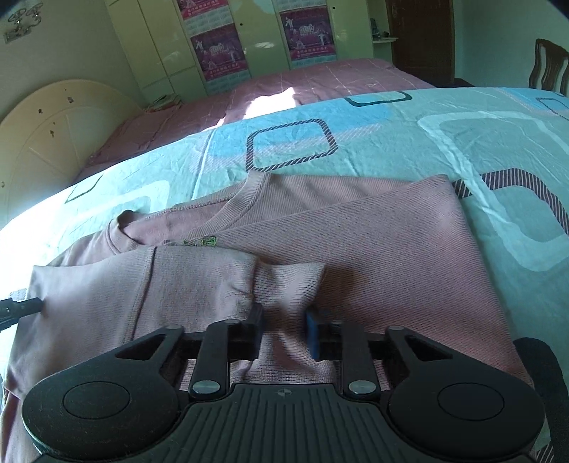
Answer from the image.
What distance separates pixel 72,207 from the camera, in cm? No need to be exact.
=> About 38 centimetres.
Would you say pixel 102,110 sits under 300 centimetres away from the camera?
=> Yes.
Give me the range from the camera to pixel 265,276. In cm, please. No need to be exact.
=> About 18 centimetres.
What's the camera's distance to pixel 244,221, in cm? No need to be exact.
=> About 23 centimetres.
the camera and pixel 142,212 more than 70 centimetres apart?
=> No.
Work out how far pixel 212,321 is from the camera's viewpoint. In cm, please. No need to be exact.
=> About 17 centimetres.
